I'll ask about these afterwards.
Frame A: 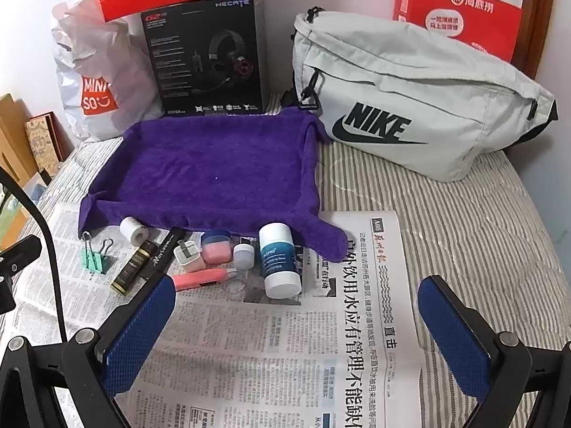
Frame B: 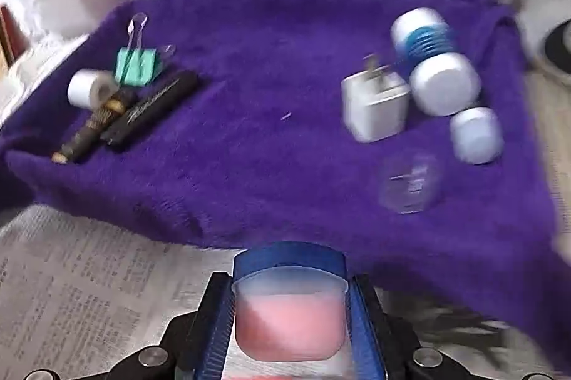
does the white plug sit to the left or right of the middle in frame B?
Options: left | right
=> right
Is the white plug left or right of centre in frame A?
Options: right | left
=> left
